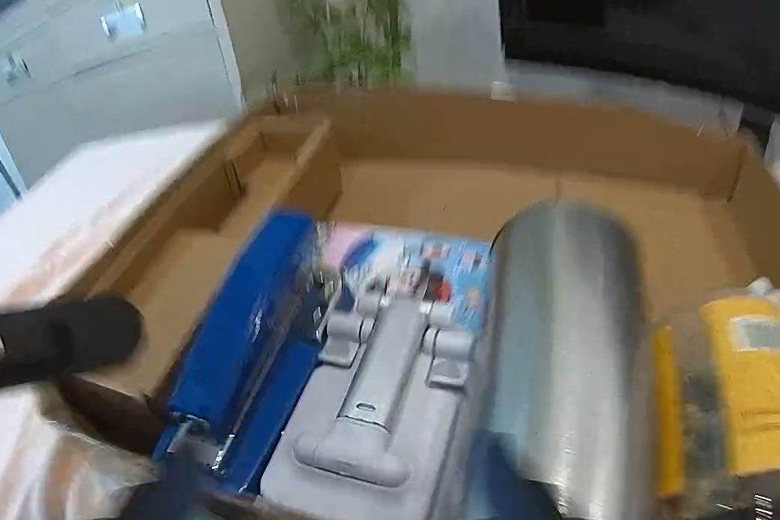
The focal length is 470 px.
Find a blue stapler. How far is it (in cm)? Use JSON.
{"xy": [259, 339], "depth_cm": 20.4}
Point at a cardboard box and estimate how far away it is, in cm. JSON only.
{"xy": [439, 162], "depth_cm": 42.6}
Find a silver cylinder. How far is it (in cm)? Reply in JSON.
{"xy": [563, 349], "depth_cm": 15.6}
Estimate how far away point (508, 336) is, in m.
0.177
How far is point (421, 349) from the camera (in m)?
0.215
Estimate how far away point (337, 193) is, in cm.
41.6
